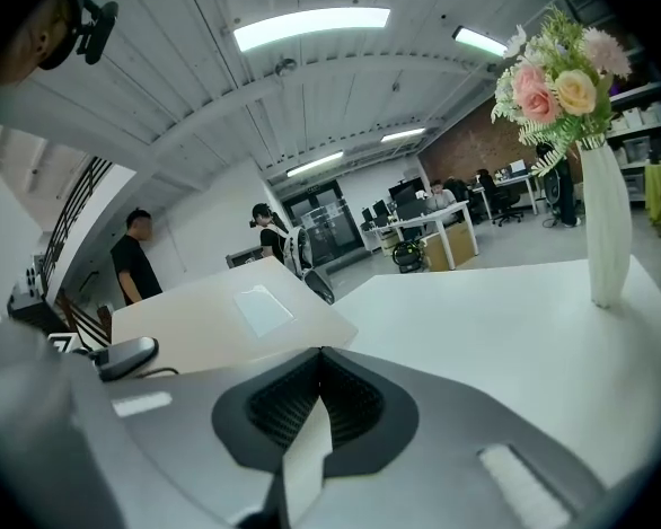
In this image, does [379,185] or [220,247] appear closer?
[220,247]

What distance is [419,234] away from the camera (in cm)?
325.9

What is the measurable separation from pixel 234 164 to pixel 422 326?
343.9 centimetres

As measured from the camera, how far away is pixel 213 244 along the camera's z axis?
257.5cm

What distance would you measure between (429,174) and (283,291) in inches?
248.51

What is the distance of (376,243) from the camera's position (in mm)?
4808

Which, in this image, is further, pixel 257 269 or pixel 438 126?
pixel 438 126

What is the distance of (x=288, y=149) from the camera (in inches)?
114.09

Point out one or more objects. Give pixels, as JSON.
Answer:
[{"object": "tabletop", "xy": [503, 311]}, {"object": "sheet", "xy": [216, 316]}]

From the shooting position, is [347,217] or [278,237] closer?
[278,237]

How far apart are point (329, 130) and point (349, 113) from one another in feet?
1.65

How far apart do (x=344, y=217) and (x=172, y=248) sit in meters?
4.13

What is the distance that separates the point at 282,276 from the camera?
1.146 ft

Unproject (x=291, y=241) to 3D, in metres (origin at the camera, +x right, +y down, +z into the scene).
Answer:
(-0.369, -0.216, 1.587)

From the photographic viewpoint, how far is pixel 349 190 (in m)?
4.61

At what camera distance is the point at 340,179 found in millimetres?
4552

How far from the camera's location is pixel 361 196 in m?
4.68

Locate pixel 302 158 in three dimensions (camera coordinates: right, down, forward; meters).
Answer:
(-0.576, -2.278, 3.291)
